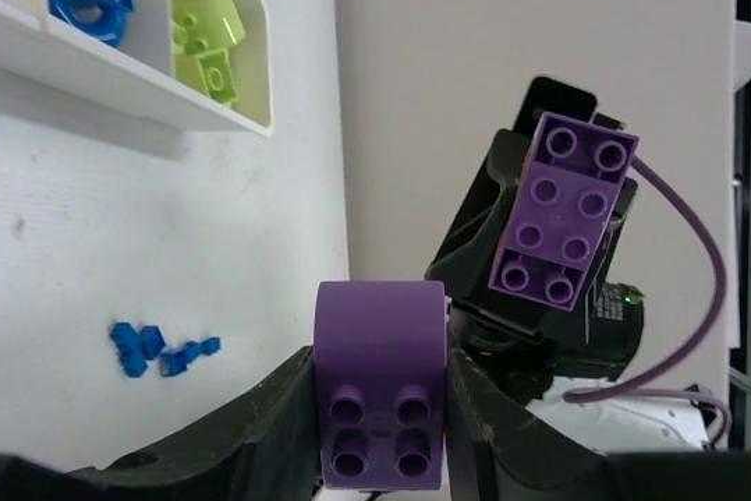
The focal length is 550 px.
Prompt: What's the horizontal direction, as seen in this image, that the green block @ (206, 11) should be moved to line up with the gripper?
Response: right

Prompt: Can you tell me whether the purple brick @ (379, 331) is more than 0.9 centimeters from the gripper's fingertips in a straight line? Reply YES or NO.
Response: YES.

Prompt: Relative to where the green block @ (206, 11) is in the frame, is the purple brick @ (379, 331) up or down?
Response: down

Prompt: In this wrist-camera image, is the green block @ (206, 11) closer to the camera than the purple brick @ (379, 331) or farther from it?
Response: farther

